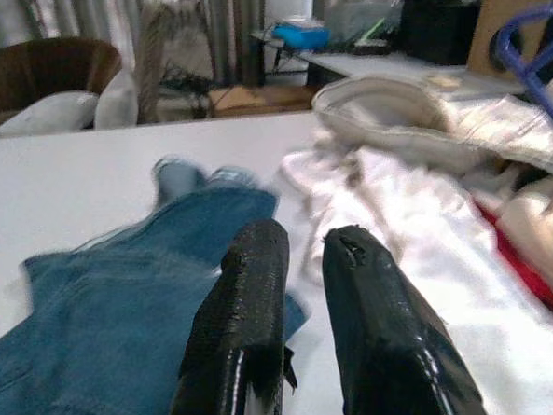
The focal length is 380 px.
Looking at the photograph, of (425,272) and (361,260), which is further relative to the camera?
(425,272)

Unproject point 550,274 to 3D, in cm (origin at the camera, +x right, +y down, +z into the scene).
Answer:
(21.1, 5.2, 29.1)

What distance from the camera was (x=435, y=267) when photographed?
12.27 inches

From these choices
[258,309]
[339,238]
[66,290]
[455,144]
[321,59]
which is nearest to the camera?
[258,309]

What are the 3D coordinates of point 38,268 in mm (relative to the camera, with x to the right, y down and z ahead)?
(-200, 51, 316)

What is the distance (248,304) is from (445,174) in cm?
39.8

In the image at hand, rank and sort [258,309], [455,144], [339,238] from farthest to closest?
[455,144] > [339,238] > [258,309]

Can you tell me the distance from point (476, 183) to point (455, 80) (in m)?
0.600

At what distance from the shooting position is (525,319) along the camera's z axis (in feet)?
0.881

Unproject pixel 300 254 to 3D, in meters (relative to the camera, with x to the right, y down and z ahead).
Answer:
(0.024, 0.046, 0.377)

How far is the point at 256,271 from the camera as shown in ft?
0.233

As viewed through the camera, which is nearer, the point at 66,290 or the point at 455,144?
the point at 66,290

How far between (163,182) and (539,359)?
33.9cm

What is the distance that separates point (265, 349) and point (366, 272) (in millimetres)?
25

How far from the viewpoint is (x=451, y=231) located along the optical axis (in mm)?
346

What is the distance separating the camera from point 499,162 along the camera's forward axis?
385 mm

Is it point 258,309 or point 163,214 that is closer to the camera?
point 258,309

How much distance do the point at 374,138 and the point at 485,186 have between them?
0.131 metres

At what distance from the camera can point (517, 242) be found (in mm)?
330

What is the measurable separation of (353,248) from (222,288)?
0.096ft

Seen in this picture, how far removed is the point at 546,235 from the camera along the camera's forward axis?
310mm

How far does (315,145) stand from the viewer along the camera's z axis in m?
0.578

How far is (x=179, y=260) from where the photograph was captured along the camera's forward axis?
1.032 feet
